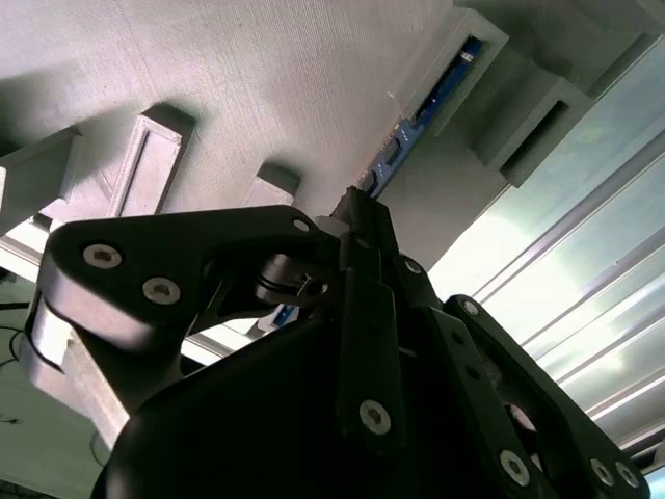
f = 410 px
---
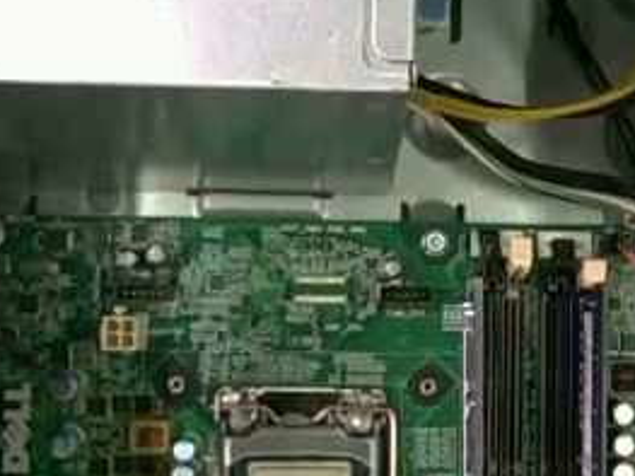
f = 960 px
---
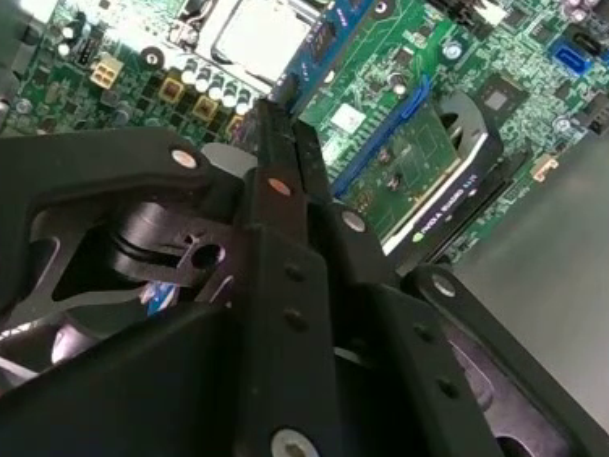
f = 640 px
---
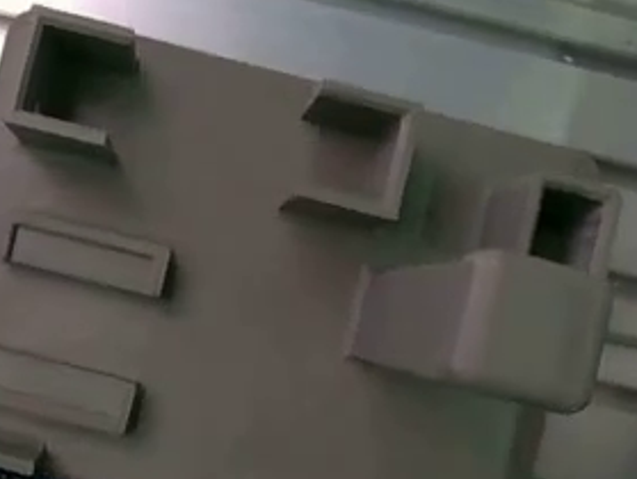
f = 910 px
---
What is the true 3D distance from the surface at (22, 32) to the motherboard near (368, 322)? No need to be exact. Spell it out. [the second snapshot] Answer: Sixteen centimetres.
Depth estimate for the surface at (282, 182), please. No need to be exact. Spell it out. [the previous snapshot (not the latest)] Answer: Thirteen centimetres.
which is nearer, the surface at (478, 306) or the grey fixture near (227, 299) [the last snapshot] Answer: The surface at (478, 306).
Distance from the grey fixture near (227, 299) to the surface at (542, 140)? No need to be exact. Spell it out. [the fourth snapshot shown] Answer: Thirteen centimetres.
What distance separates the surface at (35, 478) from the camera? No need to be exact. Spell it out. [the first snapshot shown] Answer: One hundred seventy-five centimetres.
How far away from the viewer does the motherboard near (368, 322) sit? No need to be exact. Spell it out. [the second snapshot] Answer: Twenty-nine centimetres.
